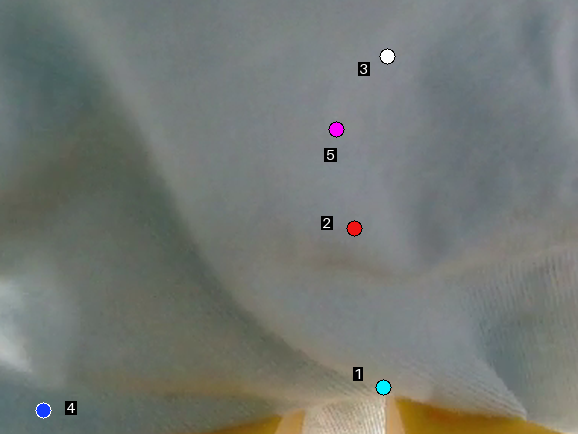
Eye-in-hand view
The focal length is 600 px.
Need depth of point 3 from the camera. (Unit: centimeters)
6.6 centimeters.
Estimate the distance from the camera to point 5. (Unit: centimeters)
6.9 centimeters.
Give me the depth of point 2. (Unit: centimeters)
7.4 centimeters.
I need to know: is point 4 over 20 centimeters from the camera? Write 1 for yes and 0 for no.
0
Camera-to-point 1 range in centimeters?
8.3 centimeters.
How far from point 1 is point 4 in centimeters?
4.5 centimeters.
